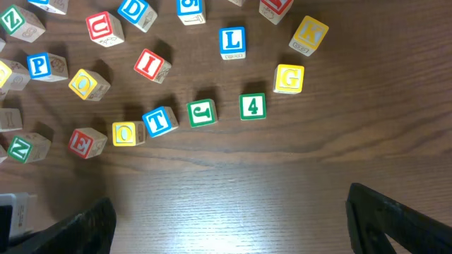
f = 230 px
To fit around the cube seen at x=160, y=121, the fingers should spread four centimetres.
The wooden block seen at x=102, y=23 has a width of four centimetres.
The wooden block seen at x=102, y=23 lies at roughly twenty-eight centimetres from the camera.
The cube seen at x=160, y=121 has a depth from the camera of twenty-eight centimetres.
